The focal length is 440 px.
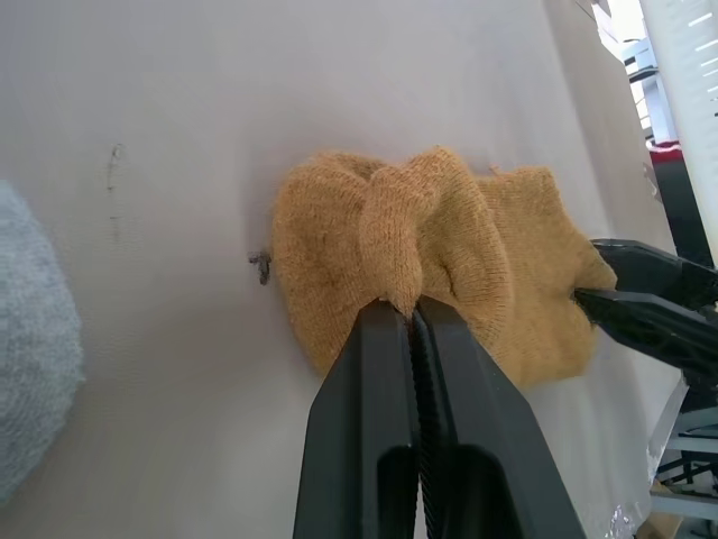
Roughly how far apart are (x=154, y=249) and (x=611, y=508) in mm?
254

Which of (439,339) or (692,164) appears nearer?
(439,339)

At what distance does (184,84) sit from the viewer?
104mm

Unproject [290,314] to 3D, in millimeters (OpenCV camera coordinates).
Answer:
(-18, 11, 116)

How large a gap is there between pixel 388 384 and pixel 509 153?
19.8cm

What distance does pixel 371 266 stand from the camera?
9.8 cm

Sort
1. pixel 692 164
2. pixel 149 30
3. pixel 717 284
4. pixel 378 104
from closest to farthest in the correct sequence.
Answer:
pixel 149 30
pixel 378 104
pixel 717 284
pixel 692 164

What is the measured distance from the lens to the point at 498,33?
25.7cm

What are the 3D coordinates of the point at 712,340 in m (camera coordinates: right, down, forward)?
(0.145, 0.028, 0.179)

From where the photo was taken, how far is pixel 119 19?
96 millimetres

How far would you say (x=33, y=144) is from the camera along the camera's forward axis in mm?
79

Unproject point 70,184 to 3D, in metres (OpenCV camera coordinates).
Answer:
(-0.055, -0.017, 0.082)

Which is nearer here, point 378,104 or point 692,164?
point 378,104

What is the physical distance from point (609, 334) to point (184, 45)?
8.00 inches

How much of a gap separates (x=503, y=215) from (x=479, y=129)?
6.0 cm

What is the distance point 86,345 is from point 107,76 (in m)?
0.056

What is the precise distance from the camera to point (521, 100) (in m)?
0.259

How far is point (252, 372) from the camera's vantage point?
0.101 m

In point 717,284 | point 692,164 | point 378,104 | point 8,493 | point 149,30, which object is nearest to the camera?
point 8,493

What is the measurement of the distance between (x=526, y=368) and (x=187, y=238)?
129 mm

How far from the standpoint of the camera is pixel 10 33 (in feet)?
0.262

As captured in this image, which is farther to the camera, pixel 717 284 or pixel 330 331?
pixel 717 284

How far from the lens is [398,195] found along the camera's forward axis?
0.100 metres
